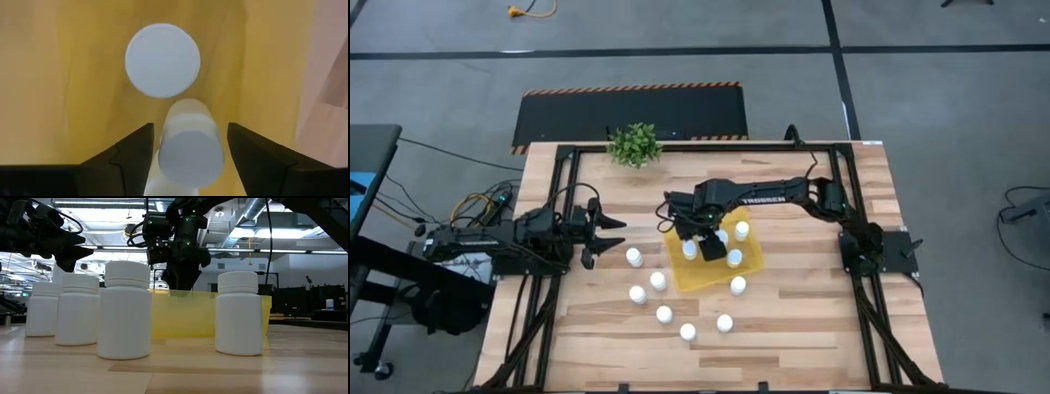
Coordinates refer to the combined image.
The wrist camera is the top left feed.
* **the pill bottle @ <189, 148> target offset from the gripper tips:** Left 0cm; down 0cm; back 2cm
